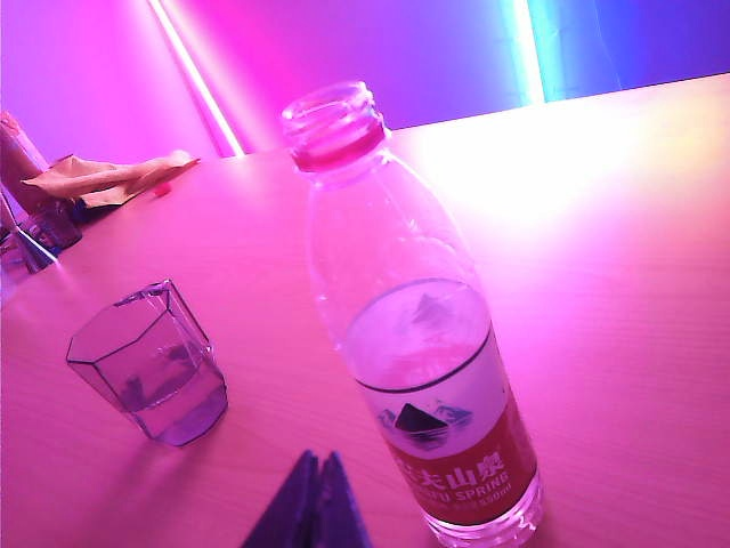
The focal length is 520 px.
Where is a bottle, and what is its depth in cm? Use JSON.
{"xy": [399, 296], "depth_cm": 17.8}
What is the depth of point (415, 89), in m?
2.09
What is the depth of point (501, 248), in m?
0.47
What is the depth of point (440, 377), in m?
0.19
